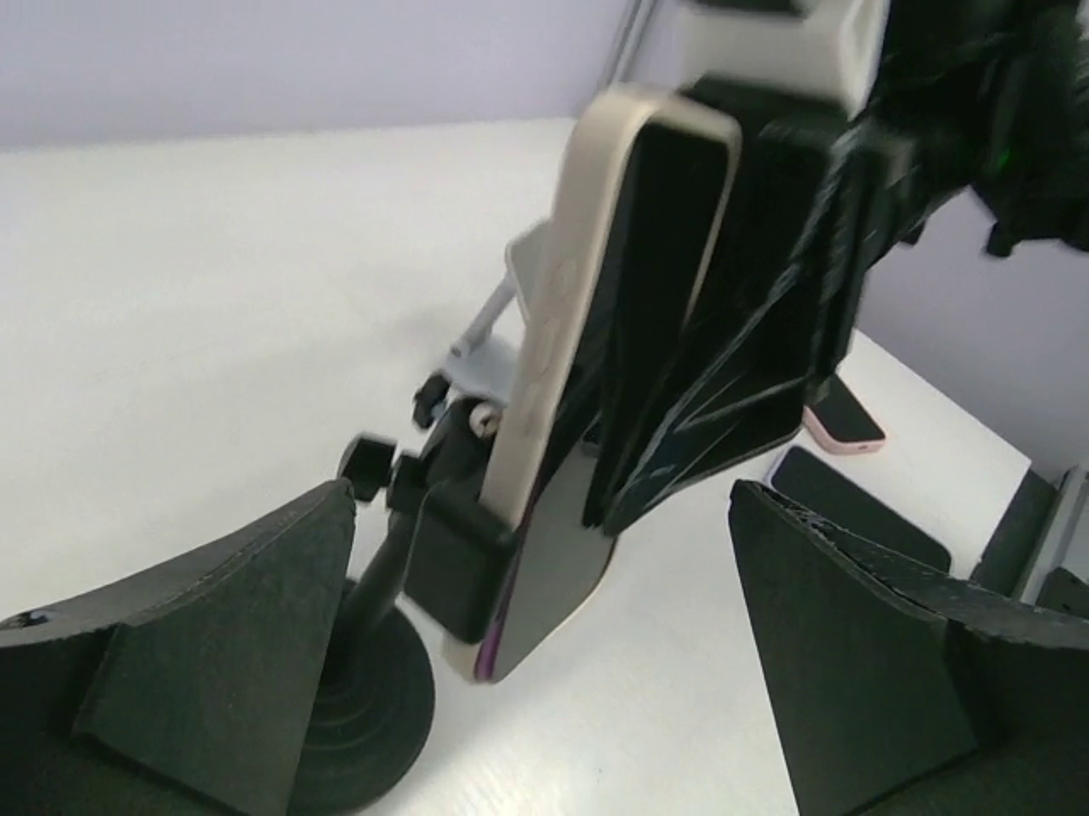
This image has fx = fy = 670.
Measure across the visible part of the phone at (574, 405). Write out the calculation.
Real span ≈ 14.4 cm
Edges: (488, 681), (671, 95)
Apparent span = √((671 − 488)² + (681 − 95)²) = 614 px
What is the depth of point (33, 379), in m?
0.369
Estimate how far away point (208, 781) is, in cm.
8.6
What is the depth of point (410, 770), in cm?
29.9
